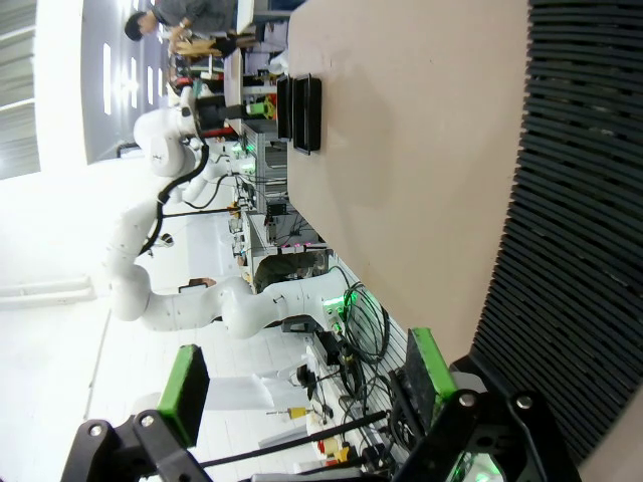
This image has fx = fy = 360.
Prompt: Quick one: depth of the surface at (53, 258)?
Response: 11.1 ft

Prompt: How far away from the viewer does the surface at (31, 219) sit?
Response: 10.3 ft

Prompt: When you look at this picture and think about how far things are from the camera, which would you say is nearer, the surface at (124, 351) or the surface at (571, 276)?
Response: the surface at (571, 276)

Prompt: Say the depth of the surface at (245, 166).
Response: 8.6 ft

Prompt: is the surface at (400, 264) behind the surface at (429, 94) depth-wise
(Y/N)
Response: Y

